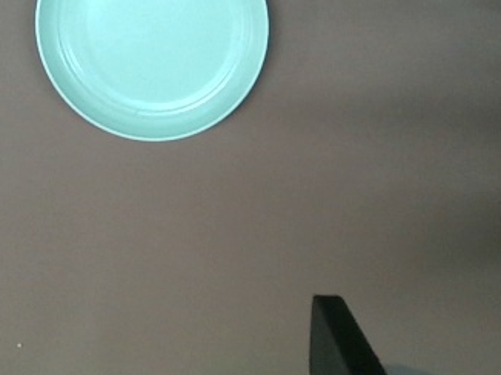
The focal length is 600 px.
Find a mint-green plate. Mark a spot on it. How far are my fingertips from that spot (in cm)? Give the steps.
Where the fingertips would meet: at (136, 328), depth ≈ 16.4 cm
Mint-green plate: at (149, 8), depth ≈ 52.4 cm
Forward = object depth − fingertip depth = 52.4 − 16.4 = 36.0 cm
Right of the fingertips ≈ -1.1 cm
Down from the fingertips ≈ -14.6 cm
Total distance = √(forward² + right² + down²) = √(36.0² + (-1.1)² + (-14.6)²) = 38.9 cm
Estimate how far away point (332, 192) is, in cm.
56.4
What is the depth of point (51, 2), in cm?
51.4
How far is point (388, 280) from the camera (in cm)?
58.7
